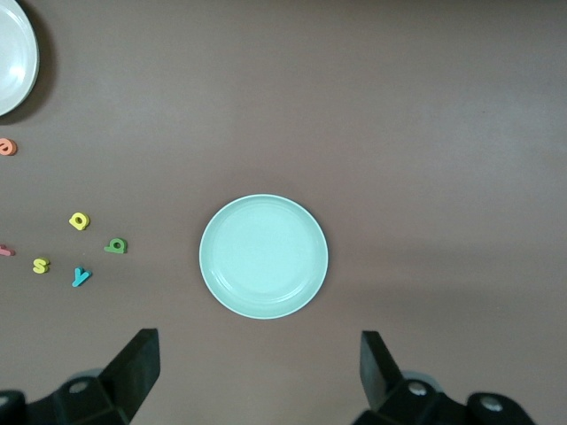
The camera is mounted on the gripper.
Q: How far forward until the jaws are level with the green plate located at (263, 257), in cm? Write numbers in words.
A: thirty-eight centimetres
